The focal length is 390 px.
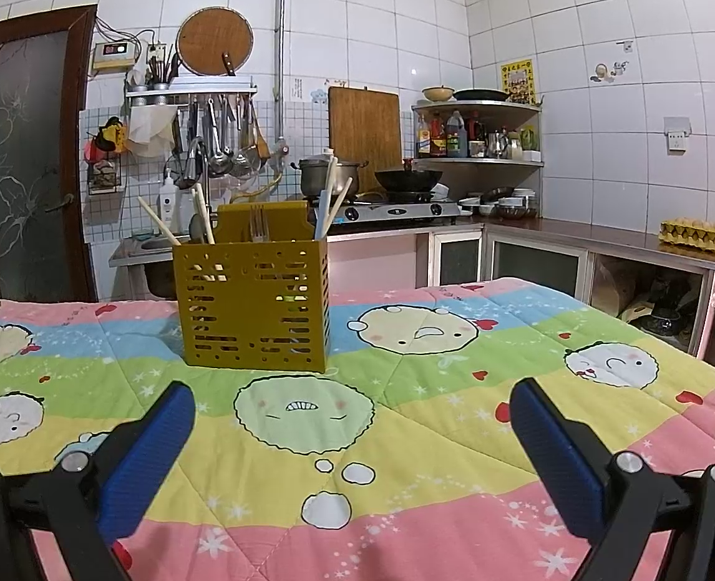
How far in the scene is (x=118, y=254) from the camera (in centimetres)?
104.2

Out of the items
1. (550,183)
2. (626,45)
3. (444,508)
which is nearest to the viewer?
(444,508)

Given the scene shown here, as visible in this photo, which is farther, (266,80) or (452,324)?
(266,80)

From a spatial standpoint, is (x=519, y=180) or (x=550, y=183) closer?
(x=550, y=183)

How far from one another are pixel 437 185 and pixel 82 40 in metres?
1.905

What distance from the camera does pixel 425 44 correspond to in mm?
1971

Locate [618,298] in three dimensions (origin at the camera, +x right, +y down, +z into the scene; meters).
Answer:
(1.006, 0.046, 1.235)

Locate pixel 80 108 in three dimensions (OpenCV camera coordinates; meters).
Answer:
(-1.204, -0.768, 1.204)

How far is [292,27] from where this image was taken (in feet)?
5.161

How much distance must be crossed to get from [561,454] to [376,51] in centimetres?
222.2

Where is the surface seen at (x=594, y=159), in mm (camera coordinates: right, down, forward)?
(1229, -654, 1623)

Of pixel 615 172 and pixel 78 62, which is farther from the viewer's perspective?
pixel 615 172

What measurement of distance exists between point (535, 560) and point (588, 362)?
23.1cm

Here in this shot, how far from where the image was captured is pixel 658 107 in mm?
1226

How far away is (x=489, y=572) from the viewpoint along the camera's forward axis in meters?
0.143

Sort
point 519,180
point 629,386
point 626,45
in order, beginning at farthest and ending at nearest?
point 519,180
point 626,45
point 629,386

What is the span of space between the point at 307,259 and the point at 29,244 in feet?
5.578

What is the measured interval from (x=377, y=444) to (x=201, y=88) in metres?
1.645

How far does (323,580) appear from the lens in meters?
0.148

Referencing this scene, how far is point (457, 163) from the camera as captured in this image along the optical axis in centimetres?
206.0

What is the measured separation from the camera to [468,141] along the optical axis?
78.10 inches

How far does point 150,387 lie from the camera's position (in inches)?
12.57

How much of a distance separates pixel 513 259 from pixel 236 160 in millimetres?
1281
